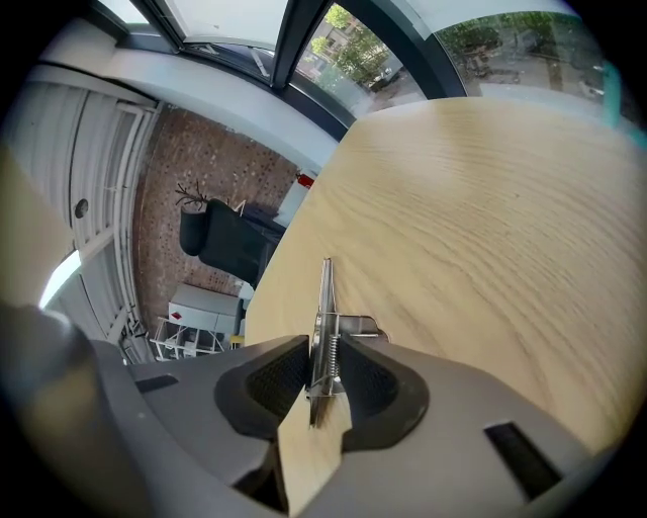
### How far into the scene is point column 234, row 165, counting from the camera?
Looks like 174.7 centimetres.

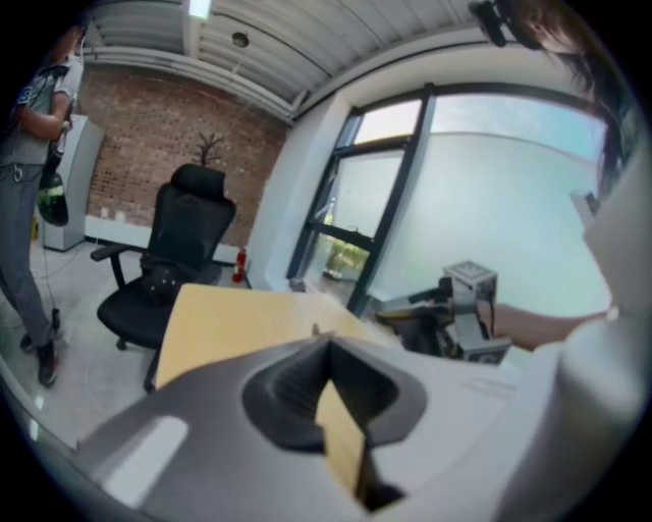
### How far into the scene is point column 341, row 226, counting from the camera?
Looks like 146.6 centimetres.

